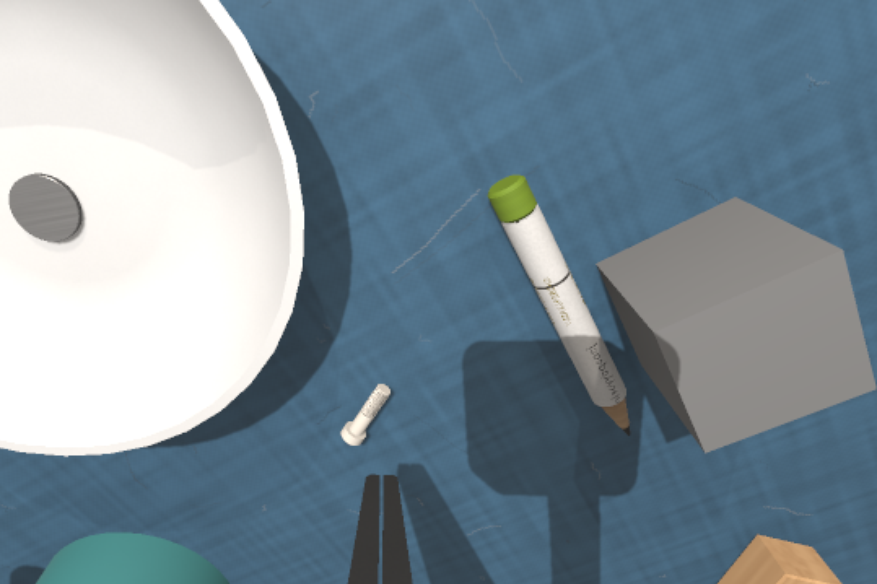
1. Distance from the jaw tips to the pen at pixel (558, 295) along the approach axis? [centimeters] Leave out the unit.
2.0
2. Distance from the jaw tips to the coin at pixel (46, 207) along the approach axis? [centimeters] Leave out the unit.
2.7
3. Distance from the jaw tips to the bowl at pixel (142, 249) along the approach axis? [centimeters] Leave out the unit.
2.9
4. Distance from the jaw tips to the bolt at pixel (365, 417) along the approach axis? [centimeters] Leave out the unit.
2.6
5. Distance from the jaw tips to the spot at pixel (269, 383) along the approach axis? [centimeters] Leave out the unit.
3.3
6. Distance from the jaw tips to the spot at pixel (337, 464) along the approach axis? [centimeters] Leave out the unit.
3.3
